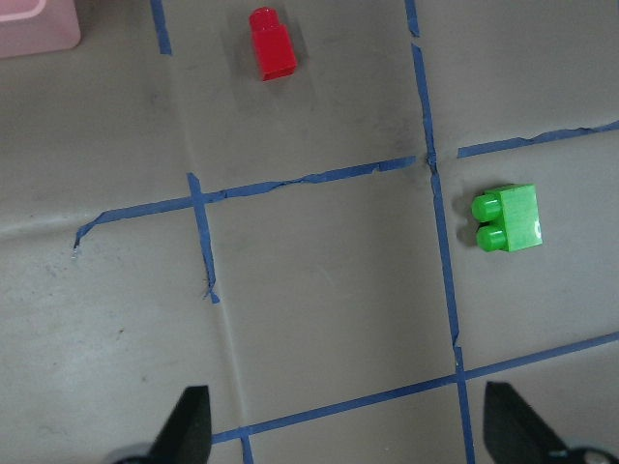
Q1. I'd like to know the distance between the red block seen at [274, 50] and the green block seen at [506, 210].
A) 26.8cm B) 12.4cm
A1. A

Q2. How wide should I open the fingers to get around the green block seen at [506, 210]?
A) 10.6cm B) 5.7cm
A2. B

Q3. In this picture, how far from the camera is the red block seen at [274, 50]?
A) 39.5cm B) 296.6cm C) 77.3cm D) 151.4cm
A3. A

